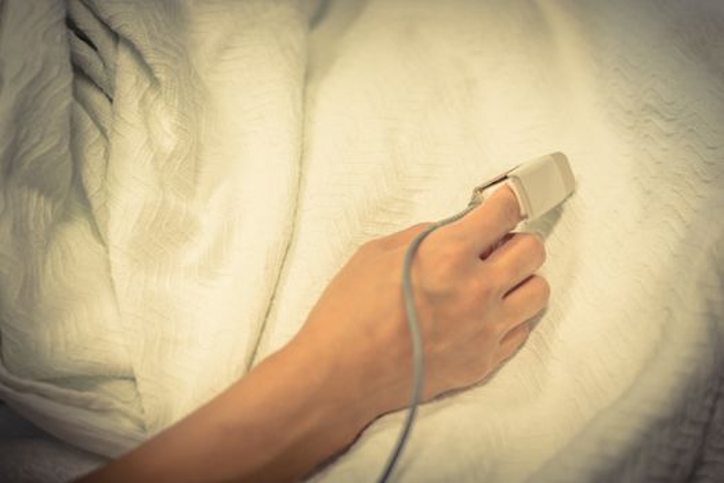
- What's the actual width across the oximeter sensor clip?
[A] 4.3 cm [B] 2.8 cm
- [B] 2.8 cm
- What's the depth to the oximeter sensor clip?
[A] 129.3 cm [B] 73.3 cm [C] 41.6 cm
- [C] 41.6 cm
